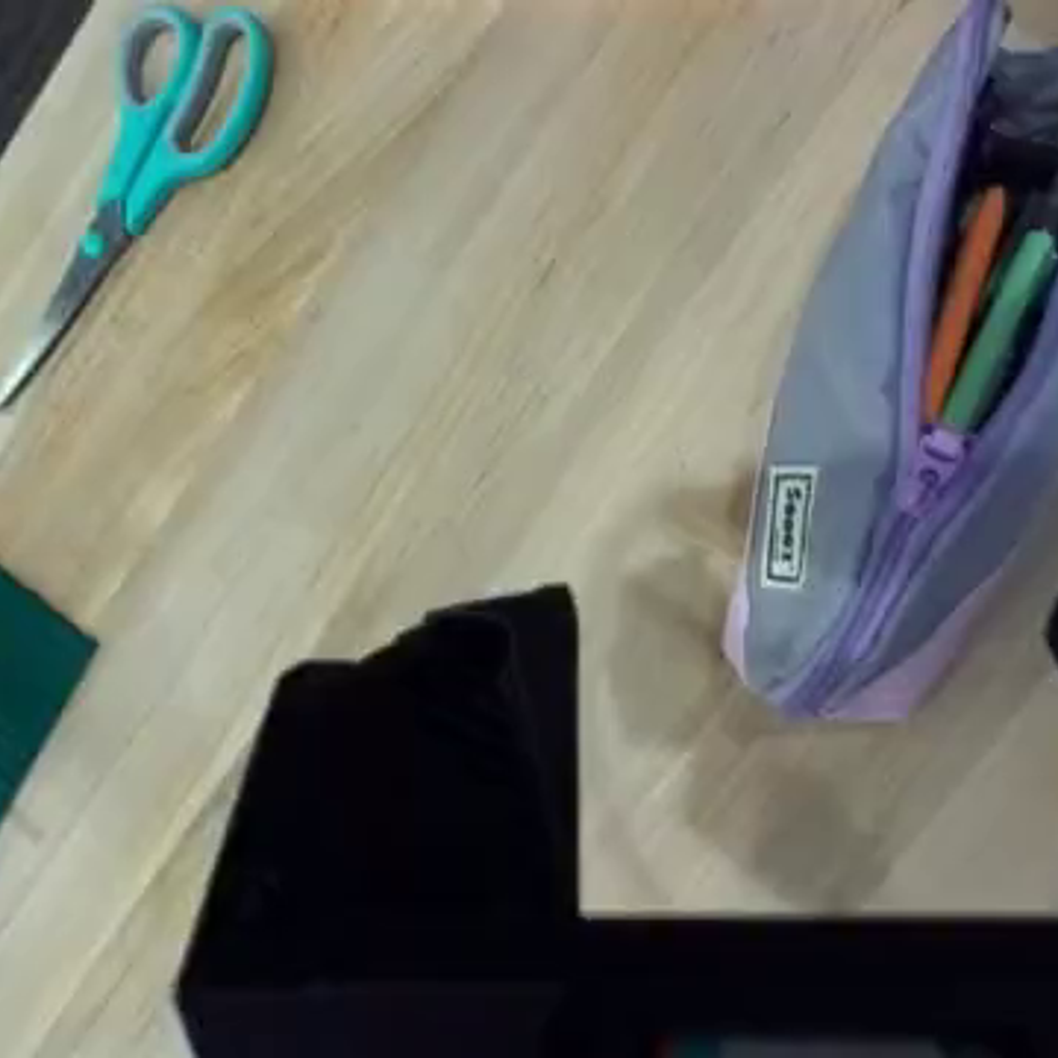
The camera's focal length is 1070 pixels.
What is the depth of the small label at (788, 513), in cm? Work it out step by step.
True size ≈ 3.7 cm
Edges: (784, 585), (792, 468)
Size in the image = √((792 - 784)² + (585 - 468)²) = 117 px
Distance = focal length × true size / size in the image = 1070 × 3.7 / 117 = 33.8 cm
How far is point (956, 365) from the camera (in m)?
0.33
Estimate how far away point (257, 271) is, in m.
0.46
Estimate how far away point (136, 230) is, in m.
0.47
